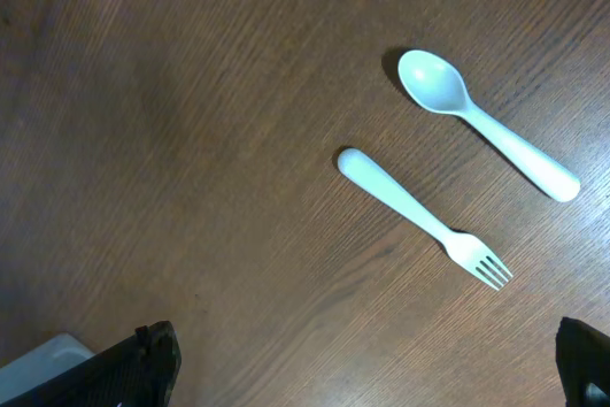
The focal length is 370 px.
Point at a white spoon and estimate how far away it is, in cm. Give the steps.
Pixel: (431, 78)
Endpoints: (403, 56), (565, 200)
Apparent size = √((565 − 403)² + (200 − 56)²) = 217 px
Physical size ≈ 15.6 cm
Distance from the camera = focal length × physical size ÷ apparent size = 370 × 15.6 ÷ 217 = 26.6 cm
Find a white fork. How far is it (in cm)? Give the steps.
Pixel: (466, 248)
Endpoints: (339, 155), (508, 281)
Apparent size = √((508 − 339)² + (281 − 155)²) = 211 px
Physical size ≈ 16.8 cm
Distance from the camera = focal length × physical size ÷ apparent size = 370 × 16.8 ÷ 211 = 29.5 cm
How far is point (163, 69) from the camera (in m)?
0.283
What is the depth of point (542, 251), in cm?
29.1
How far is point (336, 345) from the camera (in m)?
0.334
